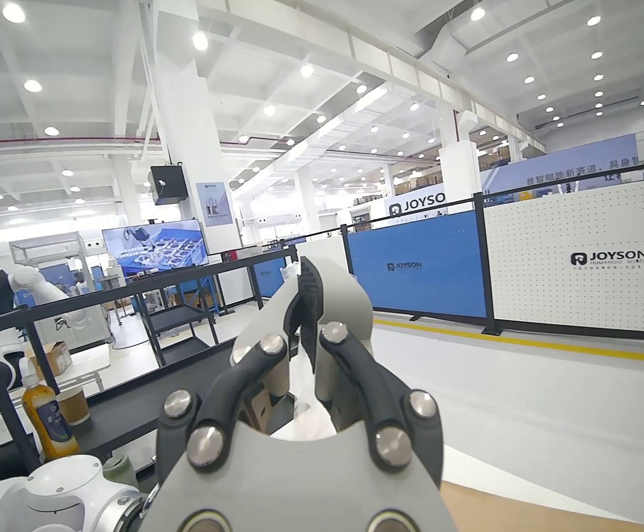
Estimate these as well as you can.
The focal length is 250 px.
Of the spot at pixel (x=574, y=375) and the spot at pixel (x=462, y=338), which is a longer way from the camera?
the spot at pixel (x=462, y=338)

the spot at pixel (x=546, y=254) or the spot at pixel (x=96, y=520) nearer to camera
the spot at pixel (x=96, y=520)

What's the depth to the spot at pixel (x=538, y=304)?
188 centimetres

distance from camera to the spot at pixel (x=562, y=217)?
167 centimetres

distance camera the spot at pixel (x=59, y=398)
62 centimetres

